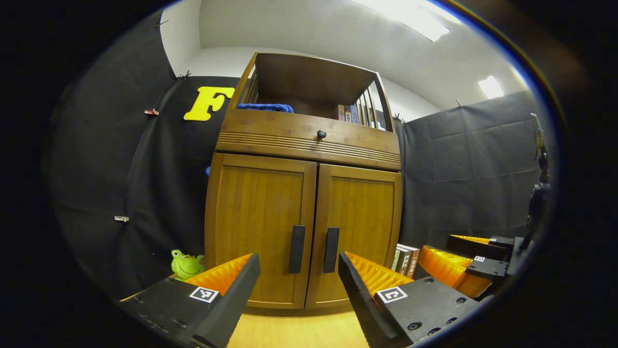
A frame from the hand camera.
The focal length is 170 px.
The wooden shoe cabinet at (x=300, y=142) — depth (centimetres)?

45.5 cm

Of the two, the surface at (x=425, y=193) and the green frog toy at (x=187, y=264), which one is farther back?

The surface at (x=425, y=193)

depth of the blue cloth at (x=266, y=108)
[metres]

0.508 m

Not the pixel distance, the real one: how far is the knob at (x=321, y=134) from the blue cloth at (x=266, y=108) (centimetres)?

22.3 cm

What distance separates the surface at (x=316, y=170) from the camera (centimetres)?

44.8 cm

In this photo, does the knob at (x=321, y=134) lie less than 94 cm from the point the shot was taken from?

Yes

